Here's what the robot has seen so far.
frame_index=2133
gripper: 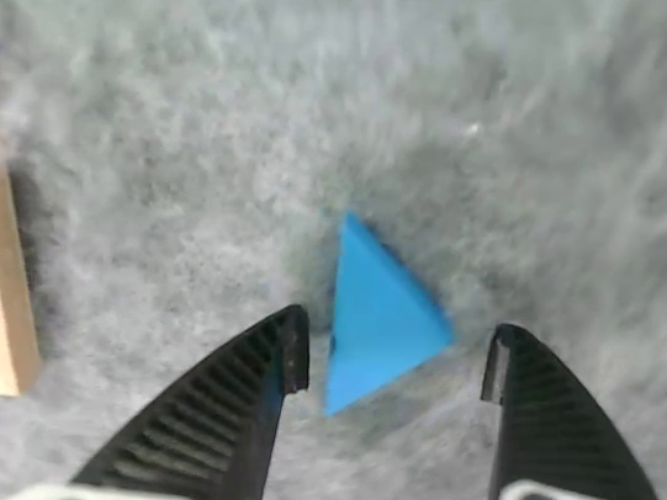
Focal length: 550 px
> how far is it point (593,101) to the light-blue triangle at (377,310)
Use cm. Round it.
Roughly 5 cm.
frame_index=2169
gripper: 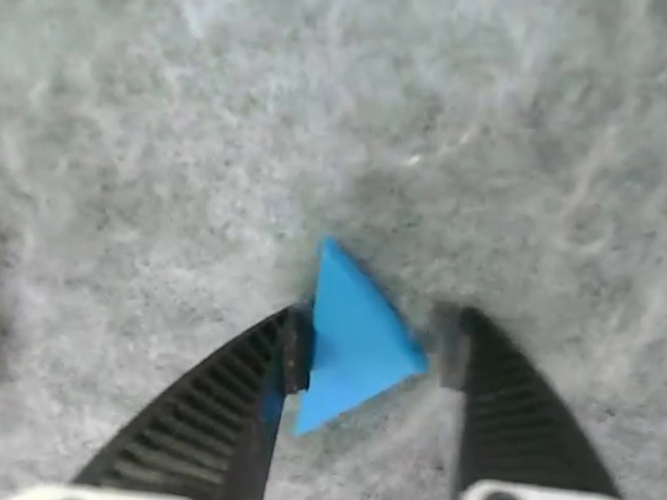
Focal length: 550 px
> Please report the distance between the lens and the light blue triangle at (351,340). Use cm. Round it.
Roughly 11 cm.
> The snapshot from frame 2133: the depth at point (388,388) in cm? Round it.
Roughly 13 cm.
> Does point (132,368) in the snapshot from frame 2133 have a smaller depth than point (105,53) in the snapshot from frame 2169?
No.
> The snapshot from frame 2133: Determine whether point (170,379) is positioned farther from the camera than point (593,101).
Yes.
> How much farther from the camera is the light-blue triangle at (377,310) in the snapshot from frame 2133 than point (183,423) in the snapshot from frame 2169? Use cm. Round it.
2 cm.
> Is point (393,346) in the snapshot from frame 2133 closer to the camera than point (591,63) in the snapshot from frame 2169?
No.
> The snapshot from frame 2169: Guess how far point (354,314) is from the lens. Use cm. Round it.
Roughly 11 cm.
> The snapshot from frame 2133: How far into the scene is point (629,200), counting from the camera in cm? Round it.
Roughly 10 cm.
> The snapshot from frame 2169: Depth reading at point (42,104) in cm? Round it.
Roughly 10 cm.
